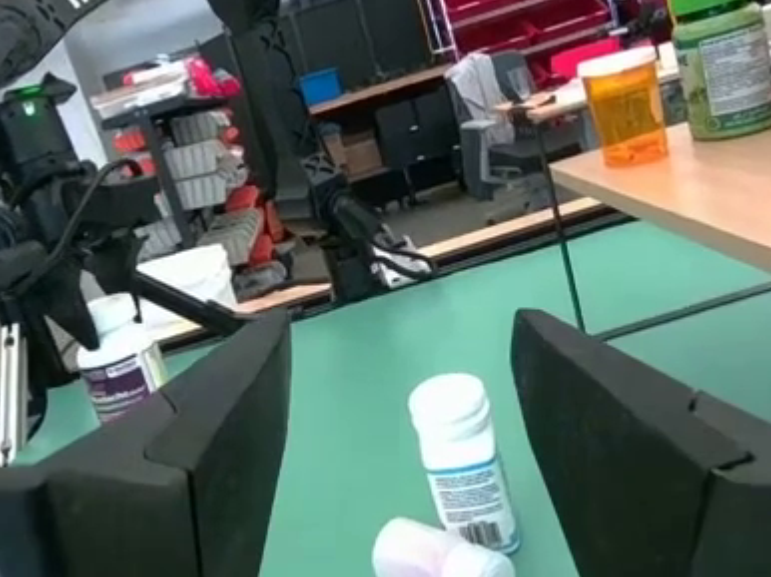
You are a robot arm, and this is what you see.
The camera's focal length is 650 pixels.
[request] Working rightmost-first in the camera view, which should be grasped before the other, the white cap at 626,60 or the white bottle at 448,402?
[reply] the white cap
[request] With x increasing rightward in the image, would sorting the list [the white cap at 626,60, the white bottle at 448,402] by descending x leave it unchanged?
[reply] yes
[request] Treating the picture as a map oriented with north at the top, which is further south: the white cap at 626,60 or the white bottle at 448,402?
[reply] the white bottle
